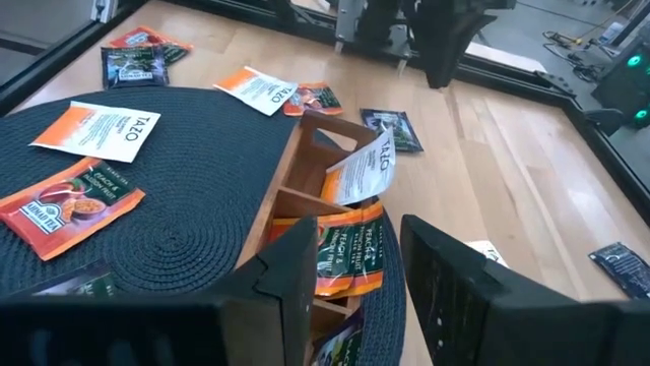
The tool-frame vertical offset from the gripper line to the dark tea sachet at [134, 66] comes out to 2 in up.
To reach the dark tea sachet at [134, 66], the hand has to go left.
Measured along the approach axis, the fingertips are short of the dark tea sachet at [134, 66] by 12 in.
